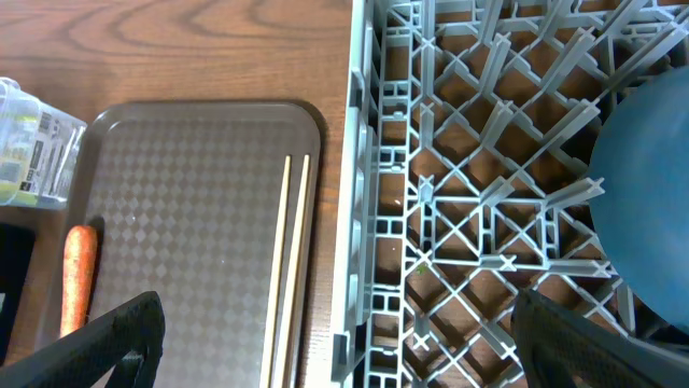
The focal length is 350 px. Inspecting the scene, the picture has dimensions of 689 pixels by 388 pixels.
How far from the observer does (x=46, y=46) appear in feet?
1.588

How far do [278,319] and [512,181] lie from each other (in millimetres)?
252

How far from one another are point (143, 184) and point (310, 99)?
21.7cm

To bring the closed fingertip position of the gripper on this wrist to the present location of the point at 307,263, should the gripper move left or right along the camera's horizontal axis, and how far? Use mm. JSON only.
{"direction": "left", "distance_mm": 33}

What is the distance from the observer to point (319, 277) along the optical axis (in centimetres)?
33.8

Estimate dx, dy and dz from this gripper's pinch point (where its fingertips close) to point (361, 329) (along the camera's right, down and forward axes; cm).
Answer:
(1.7, 8.1, 20.1)

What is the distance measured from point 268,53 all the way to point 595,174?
339 mm

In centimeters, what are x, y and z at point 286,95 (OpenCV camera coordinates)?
(-6.0, -10.7, 38.5)

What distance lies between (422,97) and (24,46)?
56.5 cm

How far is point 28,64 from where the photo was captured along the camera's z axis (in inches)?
19.12

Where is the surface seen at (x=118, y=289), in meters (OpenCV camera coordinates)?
(-0.246, 0.107, 0.383)

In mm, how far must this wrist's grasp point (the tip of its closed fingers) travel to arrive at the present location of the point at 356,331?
206

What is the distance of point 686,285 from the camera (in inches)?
7.94

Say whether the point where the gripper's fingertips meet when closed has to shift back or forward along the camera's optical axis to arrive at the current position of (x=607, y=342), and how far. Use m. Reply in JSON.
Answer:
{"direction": "back", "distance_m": 0.032}

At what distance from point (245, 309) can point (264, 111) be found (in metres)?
0.208

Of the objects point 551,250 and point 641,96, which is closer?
point 641,96

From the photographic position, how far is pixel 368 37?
0.951ft

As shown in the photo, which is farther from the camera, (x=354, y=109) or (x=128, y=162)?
(x=128, y=162)

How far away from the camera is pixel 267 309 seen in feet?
1.118

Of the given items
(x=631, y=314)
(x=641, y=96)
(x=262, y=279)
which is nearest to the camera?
(x=641, y=96)

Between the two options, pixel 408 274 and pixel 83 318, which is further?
pixel 83 318

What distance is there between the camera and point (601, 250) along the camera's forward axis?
27.8cm

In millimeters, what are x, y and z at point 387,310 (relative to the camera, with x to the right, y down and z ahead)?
(40, 103, 304)

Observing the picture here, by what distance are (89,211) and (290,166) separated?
0.255 meters

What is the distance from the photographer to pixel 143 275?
0.380m

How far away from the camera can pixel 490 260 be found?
29.0 cm

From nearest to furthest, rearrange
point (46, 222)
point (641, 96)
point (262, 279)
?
point (641, 96) → point (262, 279) → point (46, 222)
